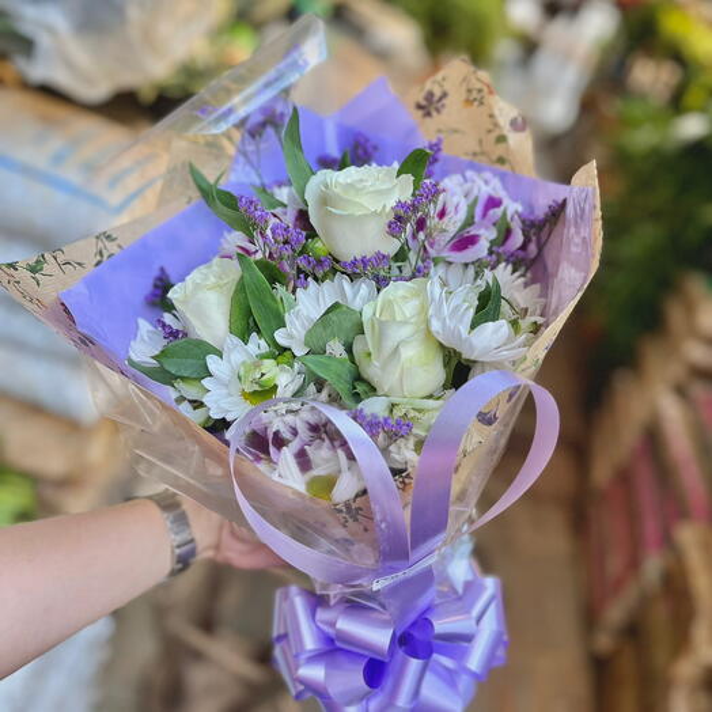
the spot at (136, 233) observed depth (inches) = 27.3
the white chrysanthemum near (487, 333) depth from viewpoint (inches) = 22.7
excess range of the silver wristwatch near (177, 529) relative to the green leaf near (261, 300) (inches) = 5.9
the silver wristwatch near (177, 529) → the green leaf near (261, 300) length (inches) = 8.6
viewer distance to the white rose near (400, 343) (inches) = 22.7
